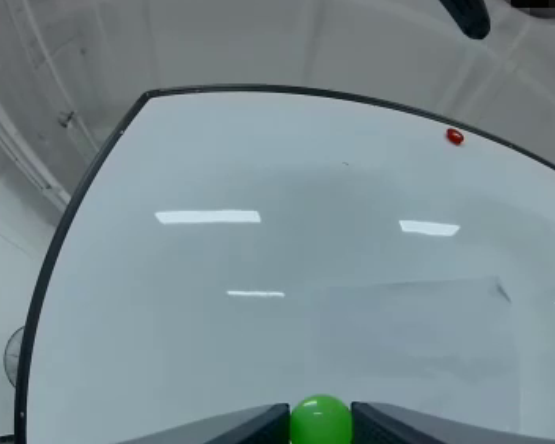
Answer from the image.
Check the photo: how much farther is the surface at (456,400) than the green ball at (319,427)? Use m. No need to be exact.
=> Approx. 0.04m
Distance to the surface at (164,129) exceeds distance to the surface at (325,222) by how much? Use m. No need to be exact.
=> Approx. 0.09m
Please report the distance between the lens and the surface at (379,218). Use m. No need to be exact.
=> Approx. 0.22m
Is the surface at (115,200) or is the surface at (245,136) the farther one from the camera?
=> The surface at (245,136)
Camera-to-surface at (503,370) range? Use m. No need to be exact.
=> Approx. 0.12m
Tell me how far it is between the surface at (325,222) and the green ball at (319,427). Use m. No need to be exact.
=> Approx. 0.17m
